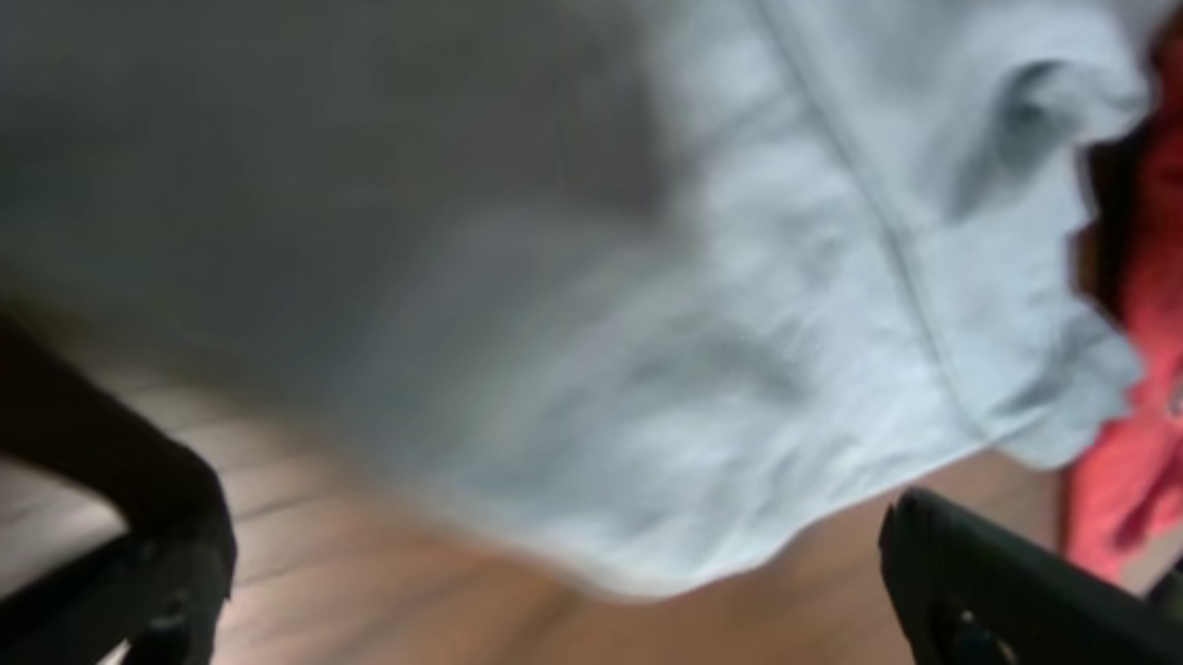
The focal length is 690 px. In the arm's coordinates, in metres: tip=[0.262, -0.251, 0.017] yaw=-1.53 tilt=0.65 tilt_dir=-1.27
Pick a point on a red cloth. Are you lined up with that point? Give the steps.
Red cloth: pixel (1152, 476)
Where the gripper would land, going straight down: (451, 441)
Offset right in the picture: about 0.419 m
Offset up in the picture: about -0.148 m
Picture right, in the arm's axes = (cos(yaw), sin(yaw)) = (cos(-1.53), sin(-1.53)) = (0.041, -0.999)
Picture up, in the arm's axes = (-sin(yaw), cos(yaw)) = (0.999, 0.041)
Move = offset right * picture right + offset up * picture up = 0.419 * (0.041, -0.999) + (-0.148) * (0.999, 0.041) = (-0.131, -0.425) m
Target = tip + move = (0.262, -0.251) + (-0.131, -0.425) = (0.131, -0.676) m
Length of the move = sqrt((-0.131)^2 + (-0.425)^2) = 0.445 m
Lined up (within 0.02 m)? 0.445 >= 0.02, so no
